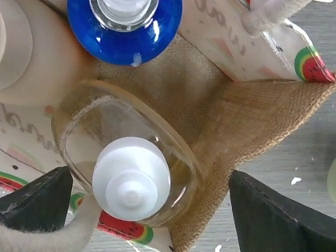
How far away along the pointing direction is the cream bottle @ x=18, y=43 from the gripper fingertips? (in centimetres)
Around 3.3 cm
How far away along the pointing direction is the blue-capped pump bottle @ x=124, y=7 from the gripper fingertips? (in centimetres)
Around 2.2 cm
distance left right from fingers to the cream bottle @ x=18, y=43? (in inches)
2.2 in to the left
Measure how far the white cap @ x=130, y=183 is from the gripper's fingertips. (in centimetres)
Around 3.8 cm
